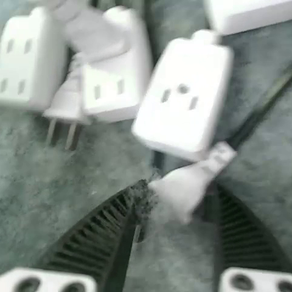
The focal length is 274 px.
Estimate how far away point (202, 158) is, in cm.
12.1
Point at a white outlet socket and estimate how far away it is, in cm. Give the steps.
Location: (182, 102)
Edges: (164, 152), (213, 31)
Span in the image = sqrt((213 - 164)^2 + (152 - 31)^2) = 131 px
Real span: about 5.8 cm
Depth = focal length * real span / span in the image = 274 * 5.8 / 131 = 12.1 cm
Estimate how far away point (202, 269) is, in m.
0.13
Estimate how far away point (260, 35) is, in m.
0.13
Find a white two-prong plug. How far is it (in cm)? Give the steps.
Location: (184, 186)
Edges: (167, 203), (229, 145)
Span in the image = sqrt((229 - 167)^2 + (203 - 145)^2) = 85 px
Real span: about 3.9 cm
Depth = focal length * real span / span in the image = 274 * 3.9 / 85 = 12.6 cm
